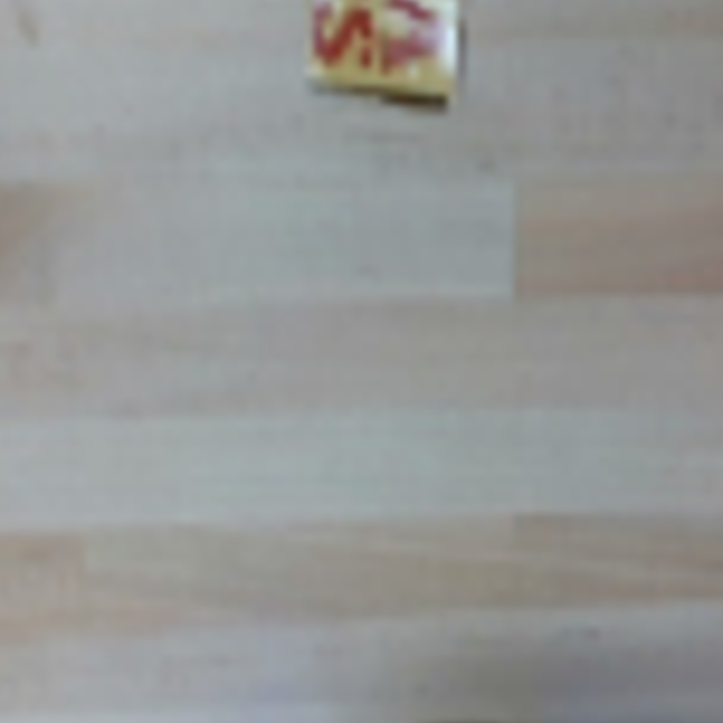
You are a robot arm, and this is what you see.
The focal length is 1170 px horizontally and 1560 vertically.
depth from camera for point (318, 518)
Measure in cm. Approx. 44.5 cm
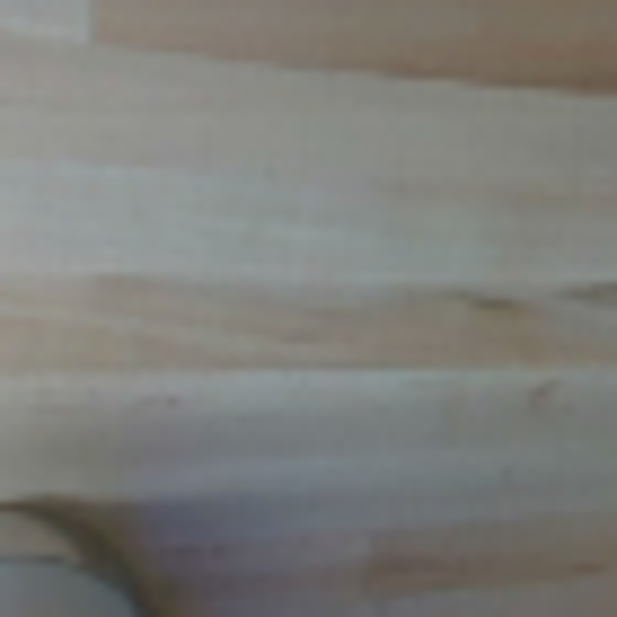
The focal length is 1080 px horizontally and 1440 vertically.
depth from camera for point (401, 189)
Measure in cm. Approx. 46.0 cm
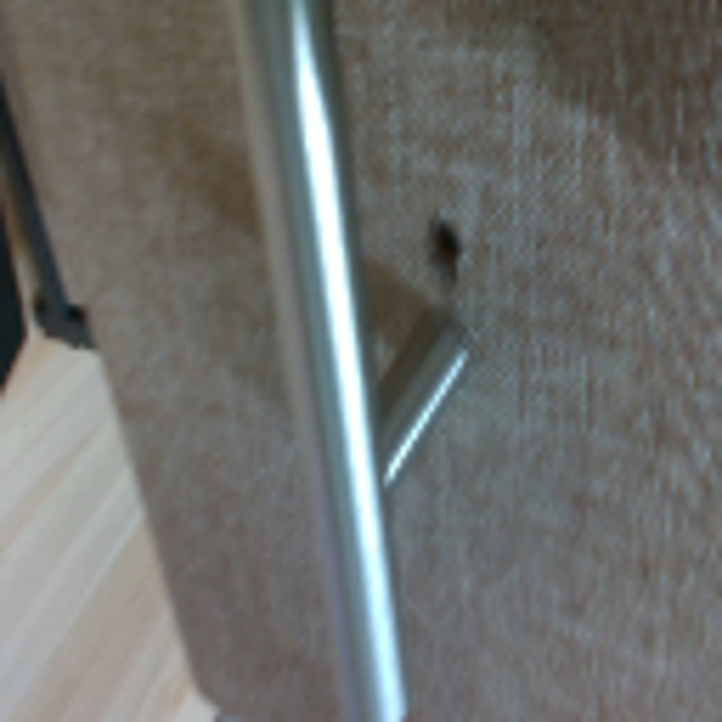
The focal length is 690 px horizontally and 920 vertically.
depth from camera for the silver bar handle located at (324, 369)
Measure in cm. Approx. 8.5 cm
